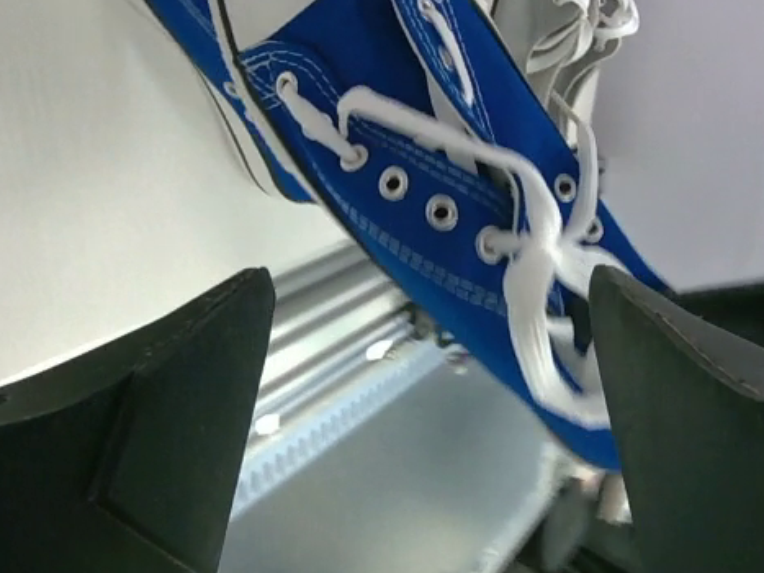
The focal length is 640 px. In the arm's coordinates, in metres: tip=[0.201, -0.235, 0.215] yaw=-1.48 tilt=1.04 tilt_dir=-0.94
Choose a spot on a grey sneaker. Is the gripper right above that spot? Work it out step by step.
Grey sneaker: pixel (563, 10)
Going straight down, the gripper lands at: (22, 136)
Error right in the image ~ 0.357 m
Error up in the image ~ 0.015 m
Image right, in the arm's axes = (cos(yaw), sin(yaw)) = (cos(-1.48), sin(-1.48)) = (0.091, -0.996)
Image up, in the arm's axes = (-sin(yaw), cos(yaw)) = (0.996, 0.091)
Move = error right * image right + error up * image up = 0.357 * (0.091, -0.996) + 0.015 * (0.996, 0.091) = (0.047, -0.354) m
Goal = tip + move = (0.201, -0.235) + (0.047, -0.354) = (0.248, -0.589) m
Length of the move = sqrt(0.047**2 + (-0.354)**2) = 0.357 m
Lined up (within 0.02 m)? 0.357 >= 0.02, so no
